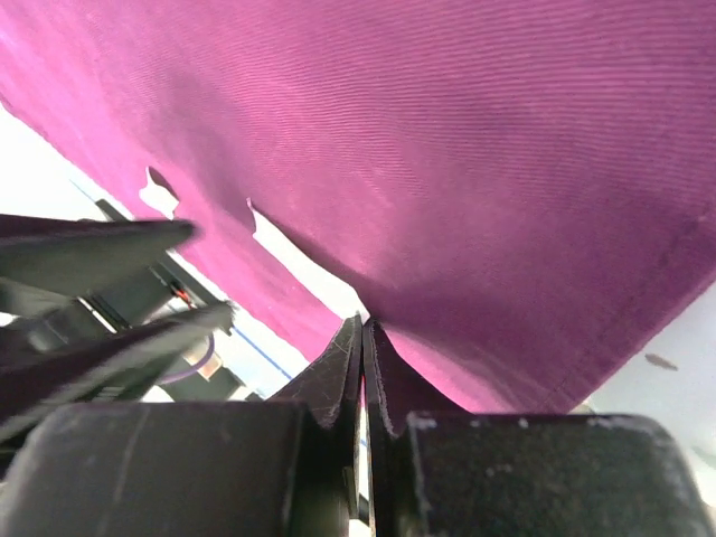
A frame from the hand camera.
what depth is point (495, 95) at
61 millimetres
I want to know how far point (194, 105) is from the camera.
136 millimetres
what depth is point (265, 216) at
160 millimetres
